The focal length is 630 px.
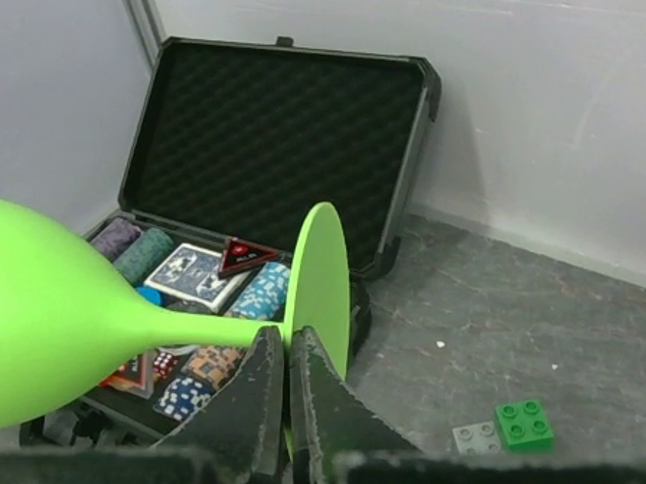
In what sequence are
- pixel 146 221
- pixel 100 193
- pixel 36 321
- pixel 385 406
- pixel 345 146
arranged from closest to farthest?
pixel 36 321
pixel 385 406
pixel 345 146
pixel 146 221
pixel 100 193

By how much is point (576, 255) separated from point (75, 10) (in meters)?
0.643

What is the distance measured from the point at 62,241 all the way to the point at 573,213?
54.4cm

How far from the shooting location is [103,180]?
86.8 centimetres

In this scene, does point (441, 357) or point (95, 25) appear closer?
point (441, 357)

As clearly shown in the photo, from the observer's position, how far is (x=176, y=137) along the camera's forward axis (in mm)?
711

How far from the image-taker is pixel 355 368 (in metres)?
0.564

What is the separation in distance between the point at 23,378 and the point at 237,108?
1.778 feet

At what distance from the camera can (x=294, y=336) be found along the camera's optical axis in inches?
5.38

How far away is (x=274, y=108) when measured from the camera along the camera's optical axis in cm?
65.9

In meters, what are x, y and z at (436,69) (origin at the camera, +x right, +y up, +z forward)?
(0.110, 0.168, 0.621)

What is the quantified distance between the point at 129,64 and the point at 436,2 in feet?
1.495

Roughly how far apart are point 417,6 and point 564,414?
0.383m

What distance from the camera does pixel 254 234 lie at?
64.1 cm

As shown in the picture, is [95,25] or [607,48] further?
[95,25]

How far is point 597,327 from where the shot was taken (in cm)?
56.1

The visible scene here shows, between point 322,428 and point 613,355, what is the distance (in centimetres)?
52.0

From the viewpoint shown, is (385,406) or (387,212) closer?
(385,406)

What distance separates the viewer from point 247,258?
60.2 centimetres

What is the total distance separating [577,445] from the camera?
481mm

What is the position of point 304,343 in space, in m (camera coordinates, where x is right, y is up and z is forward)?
(-0.004, -0.021, 0.129)

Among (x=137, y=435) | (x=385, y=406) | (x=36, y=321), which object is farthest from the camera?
(x=385, y=406)

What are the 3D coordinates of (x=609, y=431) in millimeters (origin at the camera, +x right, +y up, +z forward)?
(221, -147, 485)
